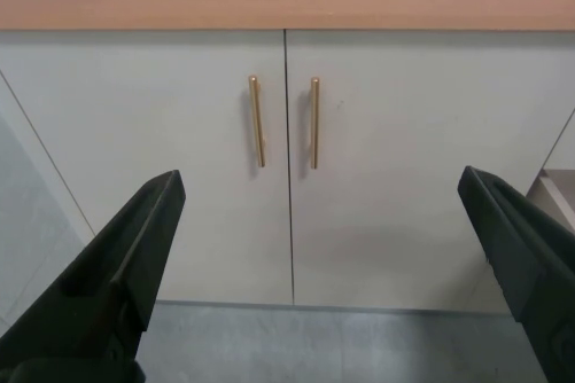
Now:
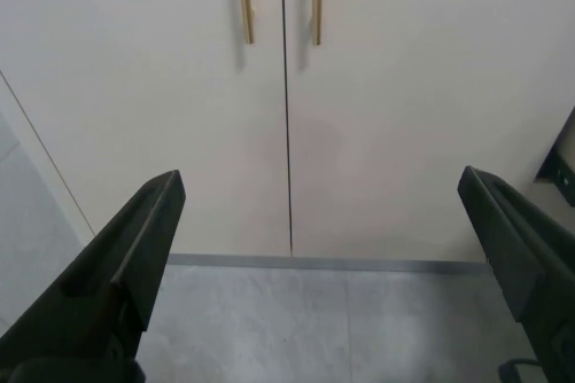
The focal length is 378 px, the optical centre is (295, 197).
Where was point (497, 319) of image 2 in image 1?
[471, 358]
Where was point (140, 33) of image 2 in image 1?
[175, 154]
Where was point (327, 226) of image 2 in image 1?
[324, 283]
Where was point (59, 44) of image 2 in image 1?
[109, 160]
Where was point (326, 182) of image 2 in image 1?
[322, 253]
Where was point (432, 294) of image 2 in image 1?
[415, 334]
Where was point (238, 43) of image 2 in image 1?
[252, 161]
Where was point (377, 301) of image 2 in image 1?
[367, 340]
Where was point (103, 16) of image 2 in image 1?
[147, 143]
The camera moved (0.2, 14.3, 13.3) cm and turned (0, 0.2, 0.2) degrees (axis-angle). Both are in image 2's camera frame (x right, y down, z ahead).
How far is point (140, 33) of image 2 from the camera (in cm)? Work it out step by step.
Same point in image 1: (175, 154)
Lens distortion: small
Without the rotation = (175, 154) rotated by (0, -0.2, -0.2) degrees = (173, 154)
Parallax in y = 154 − 33 = 121 px
Pixels from centre = 154 − 197 = -43 px
Depth = (focal length × move down − pixels from centre × move ahead) ÷ parallax = (378 × 14.3 − (-43) × 13.3) ÷ 121 = (5405.4 − (-571.9)) ÷ 121 = 5977.3 ÷ 121 = 49.4 cm
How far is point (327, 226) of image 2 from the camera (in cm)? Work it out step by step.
Same point in image 1: (324, 283)
Lens distortion: small
Without the rotation = (324, 283) rotated by (0, -0.2, -0.2) degrees = (323, 283)
Parallax in y = 283 − 226 = 57 px
Pixels from centre = 283 − 197 = 86 px
Depth = (focal length × move down − pixels from centre × move ahead) ÷ parallax = (378 × 14.3 − 86 × 13.3) ÷ 57 = (5405.4 − 1143.8) ÷ 57 = 4261.6 ÷ 57 = 74.8 cm
